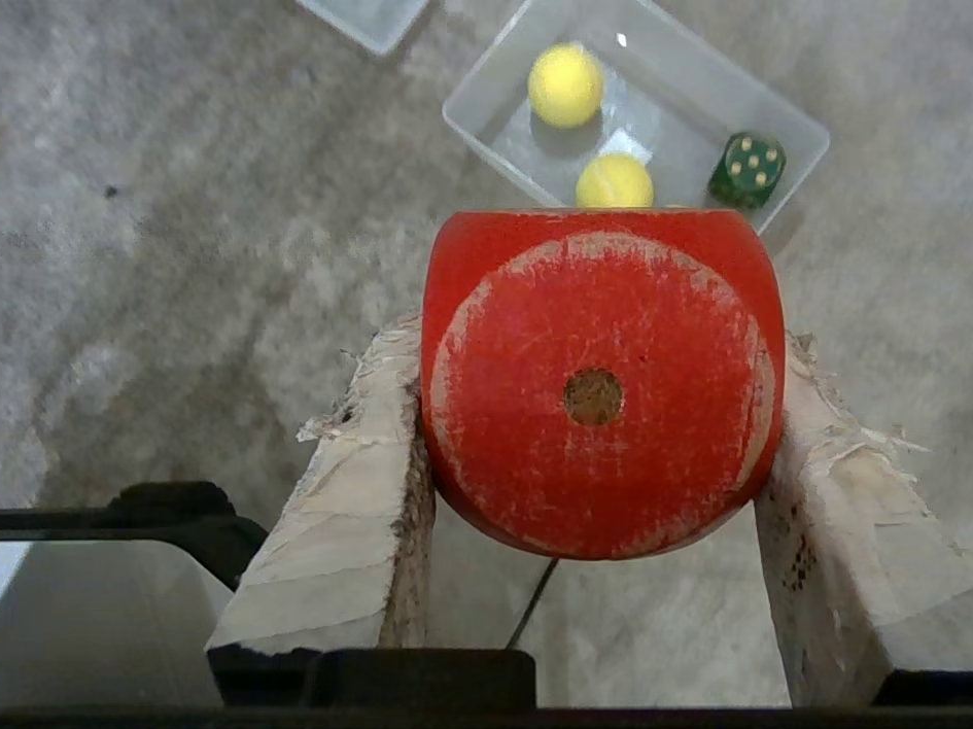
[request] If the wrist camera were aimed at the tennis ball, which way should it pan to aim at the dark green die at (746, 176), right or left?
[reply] Right
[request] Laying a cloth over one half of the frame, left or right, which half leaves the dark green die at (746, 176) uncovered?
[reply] Left
